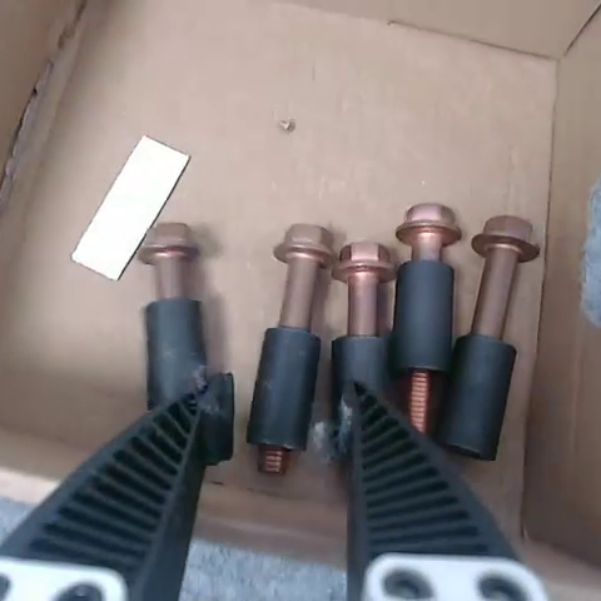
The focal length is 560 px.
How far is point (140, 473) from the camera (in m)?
0.099
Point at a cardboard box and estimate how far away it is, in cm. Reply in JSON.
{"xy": [430, 113], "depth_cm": 20.7}
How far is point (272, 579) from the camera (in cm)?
16.6
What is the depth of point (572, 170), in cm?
19.2
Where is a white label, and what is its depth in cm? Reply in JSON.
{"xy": [132, 207], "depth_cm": 18.8}
